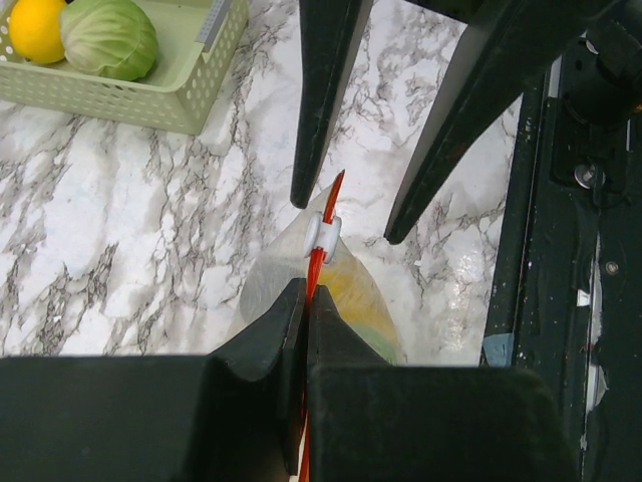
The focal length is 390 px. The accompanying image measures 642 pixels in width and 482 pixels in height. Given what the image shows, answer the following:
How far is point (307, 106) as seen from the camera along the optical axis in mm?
103

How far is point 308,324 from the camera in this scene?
0.107 m

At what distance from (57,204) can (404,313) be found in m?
0.389

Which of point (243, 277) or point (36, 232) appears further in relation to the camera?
point (36, 232)

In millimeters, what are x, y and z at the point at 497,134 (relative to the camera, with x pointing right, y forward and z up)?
(192, 432, 124)

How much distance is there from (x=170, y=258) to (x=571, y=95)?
18.46 inches

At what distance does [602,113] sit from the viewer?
1.328 ft

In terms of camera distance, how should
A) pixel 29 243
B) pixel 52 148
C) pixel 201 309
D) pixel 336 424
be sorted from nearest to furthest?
1. pixel 336 424
2. pixel 201 309
3. pixel 29 243
4. pixel 52 148

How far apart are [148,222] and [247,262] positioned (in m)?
0.118

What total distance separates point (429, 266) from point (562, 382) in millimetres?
152

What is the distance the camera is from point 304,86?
0.330 feet

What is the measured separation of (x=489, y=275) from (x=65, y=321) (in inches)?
16.36

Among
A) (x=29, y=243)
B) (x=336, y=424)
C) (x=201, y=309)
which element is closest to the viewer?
(x=336, y=424)

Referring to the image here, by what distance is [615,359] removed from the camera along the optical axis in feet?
1.129

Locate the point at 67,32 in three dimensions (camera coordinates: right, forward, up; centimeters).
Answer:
(-27.0, 40.9, 22.4)

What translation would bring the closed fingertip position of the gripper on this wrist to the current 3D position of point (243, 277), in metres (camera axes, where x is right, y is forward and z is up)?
(-0.073, 0.240, -0.013)

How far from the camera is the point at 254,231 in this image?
405mm

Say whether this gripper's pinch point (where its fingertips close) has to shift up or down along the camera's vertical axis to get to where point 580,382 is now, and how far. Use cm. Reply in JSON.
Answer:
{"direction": "down", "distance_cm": 10.1}

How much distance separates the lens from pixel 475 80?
89mm

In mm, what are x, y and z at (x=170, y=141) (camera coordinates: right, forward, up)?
(-176, 448, 120)

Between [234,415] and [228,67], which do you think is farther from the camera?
[228,67]

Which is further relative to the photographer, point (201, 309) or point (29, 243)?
point (29, 243)

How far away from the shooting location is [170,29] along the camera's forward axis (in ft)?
1.648

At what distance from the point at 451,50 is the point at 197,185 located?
13.57 inches

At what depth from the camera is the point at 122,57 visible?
1.390 ft

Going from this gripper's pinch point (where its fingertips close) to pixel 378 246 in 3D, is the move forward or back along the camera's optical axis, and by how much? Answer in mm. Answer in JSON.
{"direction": "forward", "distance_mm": 244}

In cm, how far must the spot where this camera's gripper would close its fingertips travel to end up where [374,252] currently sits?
24.9
